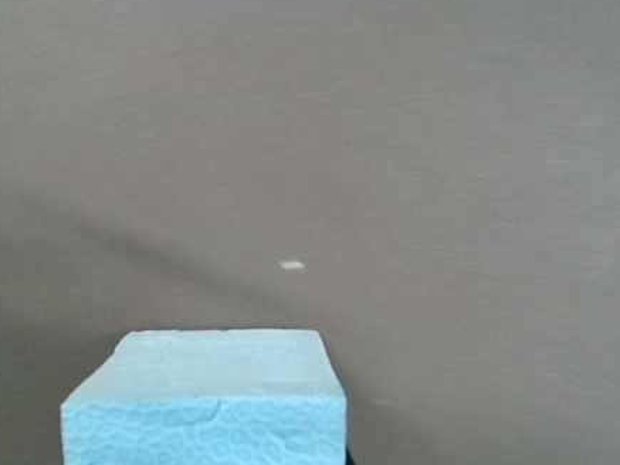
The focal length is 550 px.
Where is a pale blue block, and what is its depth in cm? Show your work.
Position in the image: (206, 435)
Endpoints: (64, 460), (344, 460)
Apparent size = 344 - 64 = 280 px
Actual size ~ 5.9 cm
Distance from the camera = focal length * actual size / apparent size = 550 * 5.9 / 280 = 11.6 cm
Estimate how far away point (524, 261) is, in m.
0.169
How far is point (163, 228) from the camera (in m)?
0.170
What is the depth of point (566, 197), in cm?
16.8
